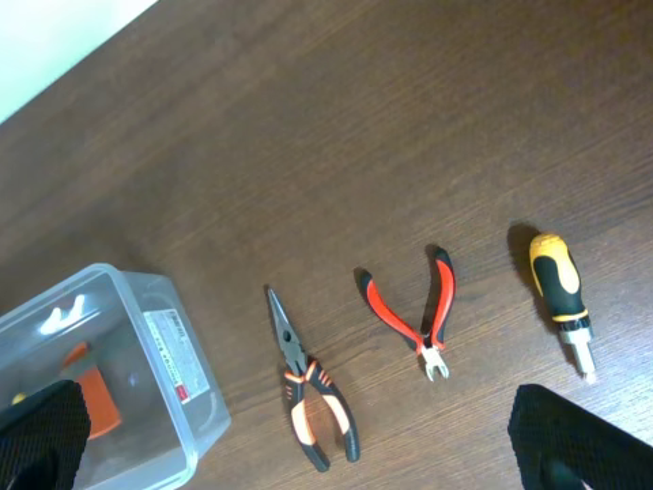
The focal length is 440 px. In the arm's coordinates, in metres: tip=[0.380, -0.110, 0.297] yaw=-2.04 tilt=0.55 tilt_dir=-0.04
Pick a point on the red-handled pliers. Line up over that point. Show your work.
Red-handled pliers: at (427, 342)
Going straight down, the gripper lands at: (385, 307)
Error right in the image ≈ 0.035 m
Error up in the image ≈ -0.029 m
Image right, in the arm's axes = (cos(yaw), sin(yaw)) = (cos(-2.04), sin(-2.04)) = (-0.452, -0.892)
Image up, in the arm's axes = (-sin(yaw), cos(yaw)) = (0.892, -0.452)
Move = error right · image right + error up · image up = 0.035 · (-0.452, -0.892) + (-0.029) · (0.892, -0.452) = (-0.042, -0.018) m
Target = tip + move = (0.380, -0.110) + (-0.042, -0.018) = (0.338, -0.128) m
Length of the move = √((-0.042)² + (-0.018)²) = 0.046 m
Lined up before moving (within 0.02 m)? 0.046 ≥ 0.02, so no
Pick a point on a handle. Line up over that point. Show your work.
Handle: at (557, 276)
Going straight down, the gripper lands at: (385, 307)
Error right in the image ≈ 0.129 m
Error up in the image ≈ 0.026 m
Image right, in the arm's axes = (cos(yaw), sin(yaw)) = (cos(-2.04), sin(-2.04)) = (-0.452, -0.892)
Image up, in the arm's axes = (-sin(yaw), cos(yaw)) = (0.892, -0.452)
Move = error right · image right + error up · image up = 0.129 · (-0.452, -0.892) + 0.026 · (0.892, -0.452) = (-0.035, -0.127) m
Target = tip + move = (0.380, -0.110) + (-0.035, -0.127) = (0.345, -0.237) m
Length of the move = √((-0.035)² + (-0.127)²) = 0.132 m
Lined up before moving (within 0.02 m)? 0.132 ≥ 0.02, so no
